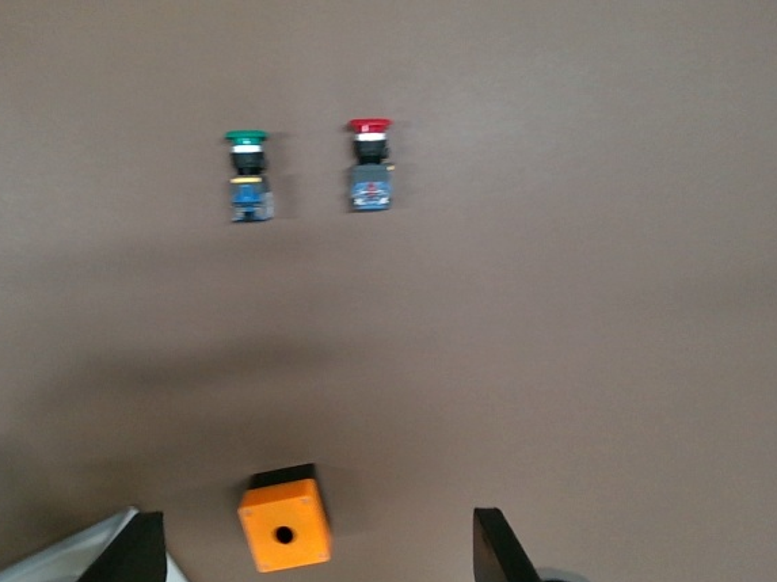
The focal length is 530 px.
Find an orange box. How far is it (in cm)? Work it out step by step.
Pixel: (284, 516)
Endpoints: (273, 471), (294, 566)
Span in pixels = sqrt((294 - 273)^2 + (566 - 471)^2) = 97 px
Real span ≈ 9.8 cm
Depth = focal length * real span / span in pixels = 530 * 9.8 / 97 = 53.5 cm
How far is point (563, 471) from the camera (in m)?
0.567
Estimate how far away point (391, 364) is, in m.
0.538
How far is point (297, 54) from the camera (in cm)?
46.1
